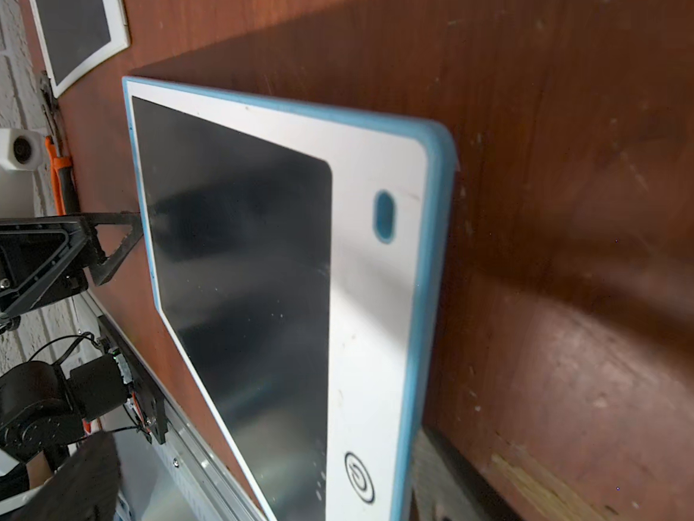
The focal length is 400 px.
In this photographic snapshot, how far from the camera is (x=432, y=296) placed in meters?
0.102

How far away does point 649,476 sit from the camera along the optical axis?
119mm

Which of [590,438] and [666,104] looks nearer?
[666,104]

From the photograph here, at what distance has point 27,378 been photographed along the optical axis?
0.371 metres

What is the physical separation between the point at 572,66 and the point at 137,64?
248mm

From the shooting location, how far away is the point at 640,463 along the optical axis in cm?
11.9

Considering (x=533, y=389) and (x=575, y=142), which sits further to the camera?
(x=533, y=389)

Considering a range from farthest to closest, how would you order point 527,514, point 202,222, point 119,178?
1. point 119,178
2. point 202,222
3. point 527,514

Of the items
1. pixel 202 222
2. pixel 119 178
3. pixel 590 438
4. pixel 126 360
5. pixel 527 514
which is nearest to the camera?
pixel 590 438

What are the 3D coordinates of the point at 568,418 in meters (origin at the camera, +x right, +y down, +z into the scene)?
(0.058, 0.040, 0.127)

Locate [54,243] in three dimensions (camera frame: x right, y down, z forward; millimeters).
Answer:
(-217, -11, 261)

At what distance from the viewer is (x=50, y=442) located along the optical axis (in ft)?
1.245

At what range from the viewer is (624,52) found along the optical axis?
0.093 m

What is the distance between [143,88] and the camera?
21.4cm

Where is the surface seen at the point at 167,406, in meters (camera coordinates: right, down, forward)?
(-0.194, 0.146, 0.411)

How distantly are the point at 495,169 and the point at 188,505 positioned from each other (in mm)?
477

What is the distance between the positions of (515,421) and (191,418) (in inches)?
12.44

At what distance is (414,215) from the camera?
0.312 feet

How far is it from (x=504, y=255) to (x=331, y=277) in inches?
1.92

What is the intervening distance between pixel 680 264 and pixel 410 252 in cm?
5.4

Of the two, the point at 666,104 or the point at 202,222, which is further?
the point at 202,222

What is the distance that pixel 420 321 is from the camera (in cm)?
10.4

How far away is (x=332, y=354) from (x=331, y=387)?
0.014 meters
